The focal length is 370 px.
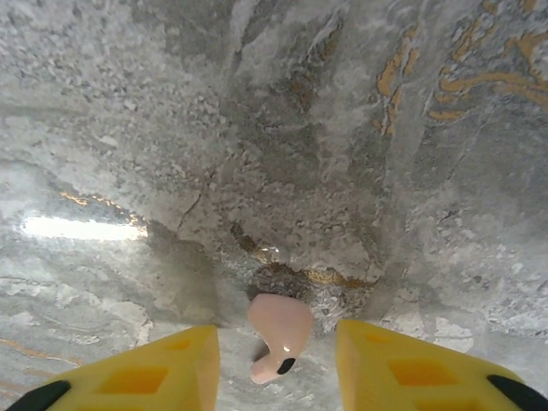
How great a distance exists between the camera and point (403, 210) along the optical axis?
85mm

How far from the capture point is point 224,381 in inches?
4.35

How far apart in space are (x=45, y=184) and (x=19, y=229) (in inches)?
0.58

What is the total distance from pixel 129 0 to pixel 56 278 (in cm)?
6.8

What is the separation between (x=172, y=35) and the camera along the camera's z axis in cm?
6.7

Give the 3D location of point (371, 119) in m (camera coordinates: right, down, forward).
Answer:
(0.020, -0.018, 0.075)

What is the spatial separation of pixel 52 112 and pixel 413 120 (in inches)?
2.92

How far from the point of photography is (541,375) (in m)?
0.112

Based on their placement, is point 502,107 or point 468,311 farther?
point 468,311

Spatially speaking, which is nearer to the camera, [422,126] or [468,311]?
[422,126]

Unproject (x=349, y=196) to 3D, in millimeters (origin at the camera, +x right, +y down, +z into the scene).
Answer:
(17, -2, 83)

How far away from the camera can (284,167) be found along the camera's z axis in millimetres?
80

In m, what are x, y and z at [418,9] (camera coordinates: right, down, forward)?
(0.027, -0.036, 0.066)

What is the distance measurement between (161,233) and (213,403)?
0.142ft

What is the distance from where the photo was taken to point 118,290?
94 mm

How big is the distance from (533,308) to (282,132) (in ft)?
0.282

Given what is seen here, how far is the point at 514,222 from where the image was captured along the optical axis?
88mm

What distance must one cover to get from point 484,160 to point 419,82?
0.95 inches

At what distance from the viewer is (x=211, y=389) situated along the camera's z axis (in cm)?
8.6

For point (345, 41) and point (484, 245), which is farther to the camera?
point (484, 245)

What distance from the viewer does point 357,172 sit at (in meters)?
0.081
